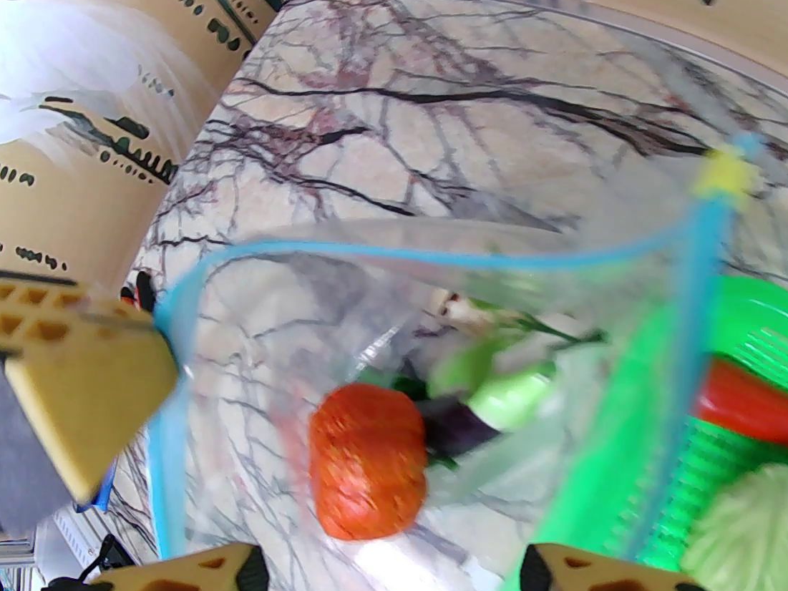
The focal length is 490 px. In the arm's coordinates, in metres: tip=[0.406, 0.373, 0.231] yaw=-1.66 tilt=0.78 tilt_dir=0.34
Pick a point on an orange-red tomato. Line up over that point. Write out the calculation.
Orange-red tomato: pixel (366, 471)
Where the gripper would land: (535, 437)
Gap right in the image ≈ -0.058 m
Gap up in the image ≈ -0.004 m
Image right, in the arm's axes = (cos(yaw), sin(yaw)) = (cos(-1.66), sin(-1.66)) = (-0.089, -0.996)
Image up, in the arm's axes = (-sin(yaw), cos(yaw)) = (0.996, -0.089)
Move = gap right × image right + gap up × image up = -0.058 × (-0.089, -0.996) + (-0.004) × (0.996, -0.089) = (0.001, 0.058) m
Target = tip + move = (0.406, 0.373) + (0.001, 0.058) = (0.407, 0.431) m
Length of the move = √(0.001² + 0.058²) = 0.058 m
Already lined up (within 0.02 m)? 0.058 ≥ 0.02, so no
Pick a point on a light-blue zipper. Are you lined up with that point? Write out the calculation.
Light-blue zipper: pixel (414, 256)
Where the gripper would land: (535, 437)
Gap right in the image ≈ -0.084 m
Gap up in the image ≈ 0.133 m
Image right, in the arm's axes = (cos(yaw), sin(yaw)) = (cos(-1.66), sin(-1.66)) = (-0.089, -0.996)
Image up, in the arm's axes = (-sin(yaw), cos(yaw)) = (0.996, -0.089)
Move = gap right × image right + gap up × image up = -0.084 × (-0.089, -0.996) + 0.133 × (0.996, -0.089) = (0.140, 0.072) m
Target = tip + move = (0.406, 0.373) + (0.140, 0.072) = (0.546, 0.445) m
Length of the move = √(0.140² + 0.072²) = 0.157 m
Lined up (within 0.02 m)? 0.157 ≥ 0.02, so no
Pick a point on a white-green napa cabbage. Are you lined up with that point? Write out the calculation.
White-green napa cabbage: pixel (759, 539)
Where the gripper would land: (535, 437)
Gap right in the image ≈ 0.134 m
Gap up in the image ≈ -0.059 m
Image right, in the arm's axes = (cos(yaw), sin(yaw)) = (cos(-1.66), sin(-1.66)) = (-0.089, -0.996)
Image up, in the arm's axes = (-sin(yaw), cos(yaw)) = (0.996, -0.089)
Move = gap right × image right + gap up × image up = 0.134 × (-0.089, -0.996) + (-0.059) × (0.996, -0.089) = (-0.071, -0.128) m
Target = tip + move = (0.406, 0.373) + (-0.071, -0.128) = (0.335, 0.245) m
Length of the move = √((-0.071)² + (-0.128)²) = 0.146 m
Lined up (within 0.02 m)? 0.146 ≥ 0.02, so no
